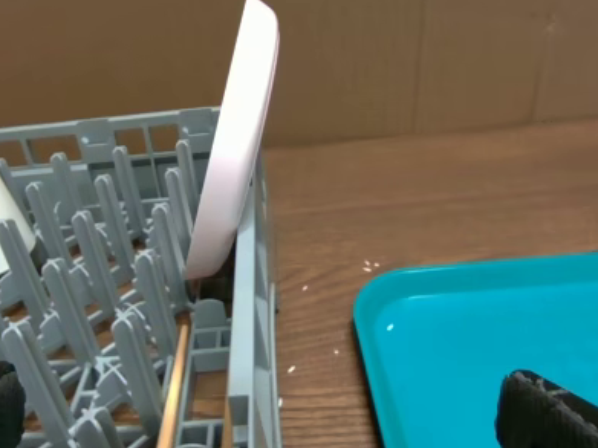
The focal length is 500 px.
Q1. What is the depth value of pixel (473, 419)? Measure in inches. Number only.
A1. 10.9

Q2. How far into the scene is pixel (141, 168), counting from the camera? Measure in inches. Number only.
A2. 17.3

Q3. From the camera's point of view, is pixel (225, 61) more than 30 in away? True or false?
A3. false

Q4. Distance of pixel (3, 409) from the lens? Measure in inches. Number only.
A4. 3.4

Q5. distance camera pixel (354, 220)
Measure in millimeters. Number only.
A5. 461

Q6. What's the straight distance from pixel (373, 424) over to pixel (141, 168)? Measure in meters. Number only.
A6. 0.291

